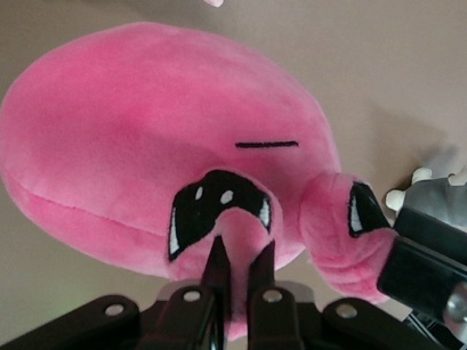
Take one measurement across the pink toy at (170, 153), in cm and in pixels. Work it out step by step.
Physical size ≈ 19.6 cm
Edges: (25, 70), (378, 271)
Size in pixels = sqrt((378 - 25)^2 + (271 - 70)^2) = 406 px
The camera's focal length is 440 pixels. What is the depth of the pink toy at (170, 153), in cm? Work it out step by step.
Distance from the camera = focal length * physical size / size in pixels = 440 * 19.6 / 406 = 21.2 cm
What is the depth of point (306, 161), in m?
0.216
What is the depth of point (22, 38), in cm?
44.4
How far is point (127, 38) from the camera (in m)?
0.220
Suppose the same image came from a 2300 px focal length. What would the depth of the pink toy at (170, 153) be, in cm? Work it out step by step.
Distance from the camera = focal length * physical size / size in pixels = 2300 * 19.6 / 406 = 111.0 cm
